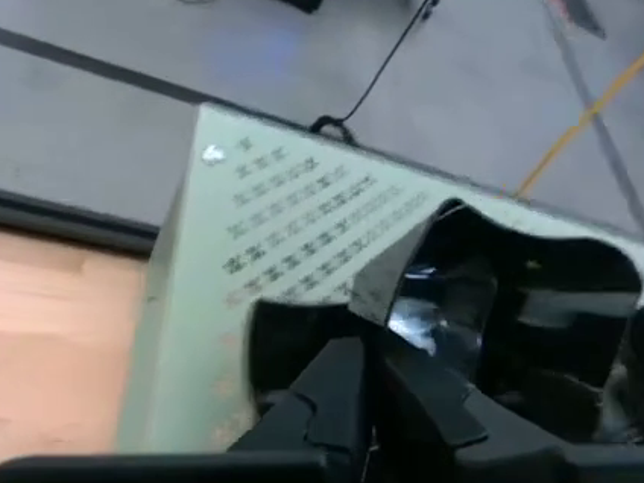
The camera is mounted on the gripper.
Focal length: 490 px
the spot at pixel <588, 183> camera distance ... 2.5 metres.
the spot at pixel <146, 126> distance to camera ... 1.5 metres.
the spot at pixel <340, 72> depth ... 2.1 metres.
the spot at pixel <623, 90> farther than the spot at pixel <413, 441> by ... 3.3 metres.
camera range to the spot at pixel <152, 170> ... 1.4 metres.
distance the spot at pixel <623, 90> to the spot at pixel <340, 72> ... 2.3 metres.
